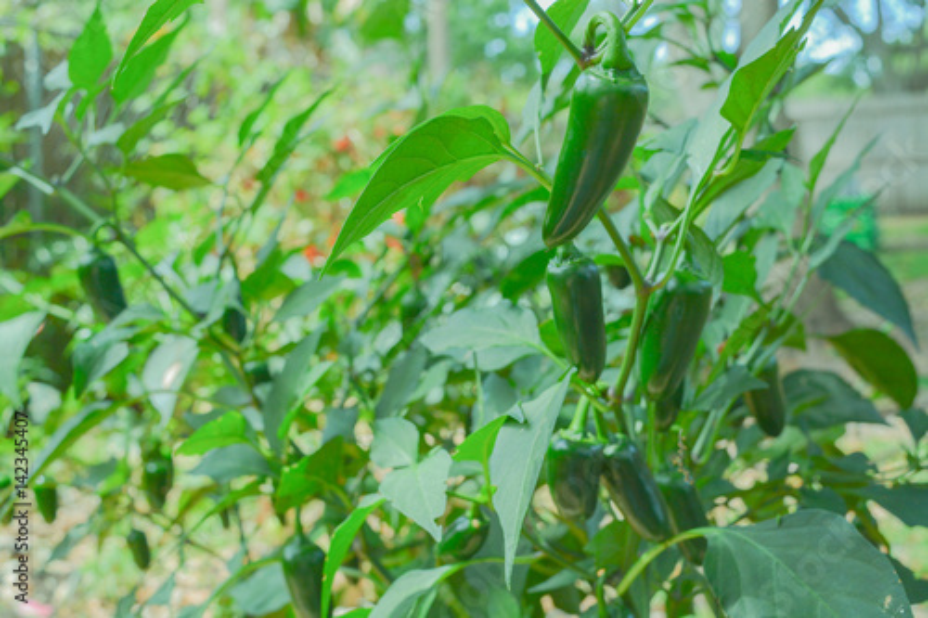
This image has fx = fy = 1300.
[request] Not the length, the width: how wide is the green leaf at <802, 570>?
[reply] I'd put it at 4.3 centimetres.
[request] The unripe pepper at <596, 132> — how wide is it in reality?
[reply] Maybe 2.4 centimetres.
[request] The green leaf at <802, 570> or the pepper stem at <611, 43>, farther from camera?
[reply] The green leaf lies farther out.
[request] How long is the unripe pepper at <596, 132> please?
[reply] Looks like 8.1 centimetres.
